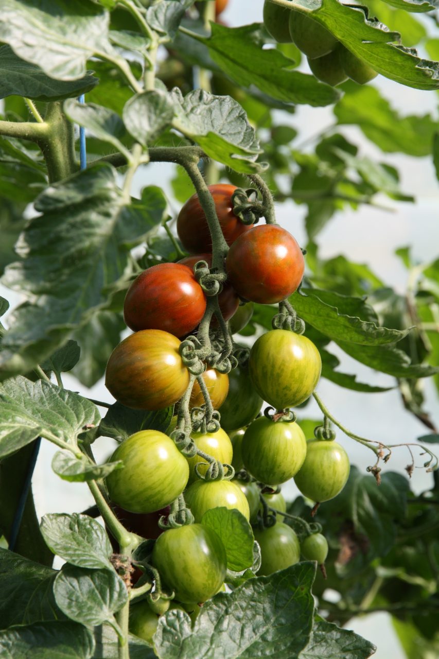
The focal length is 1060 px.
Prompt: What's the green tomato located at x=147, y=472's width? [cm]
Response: 4.0 centimeters

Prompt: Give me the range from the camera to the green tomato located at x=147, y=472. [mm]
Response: 501 millimeters

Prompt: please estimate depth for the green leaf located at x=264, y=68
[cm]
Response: 69.7 centimeters

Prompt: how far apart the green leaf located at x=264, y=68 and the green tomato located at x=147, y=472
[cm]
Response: 31.7 centimeters

